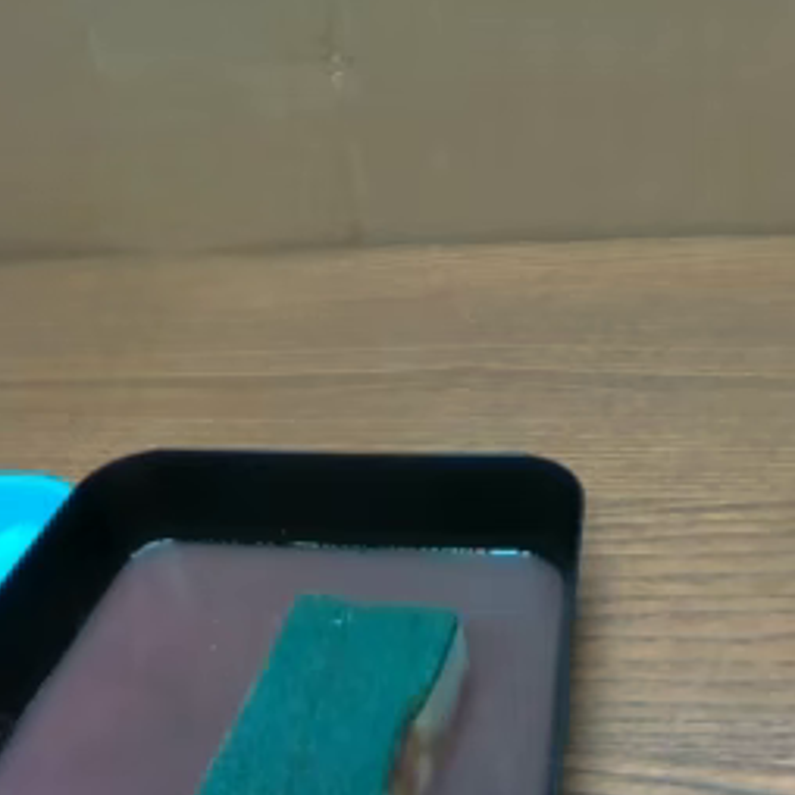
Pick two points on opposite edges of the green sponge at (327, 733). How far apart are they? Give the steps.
Real size ≈ 5.5 cm
Opposite edges: (248, 703), (429, 772)
Apparent size = √((429 − 248)² + (772 − 703)²) = 194 px
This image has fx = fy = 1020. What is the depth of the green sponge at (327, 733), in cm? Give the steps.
Depth = focal length × real size / apparent size = 1020 × 5.5 / 194 = 28.9 cm
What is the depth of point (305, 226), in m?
0.664
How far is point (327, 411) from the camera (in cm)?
48.3
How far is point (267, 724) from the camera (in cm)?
28.0
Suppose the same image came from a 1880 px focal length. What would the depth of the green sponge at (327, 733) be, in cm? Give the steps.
Depth = focal length × real size / apparent size = 1880 × 5.5 / 194 = 53.3 cm
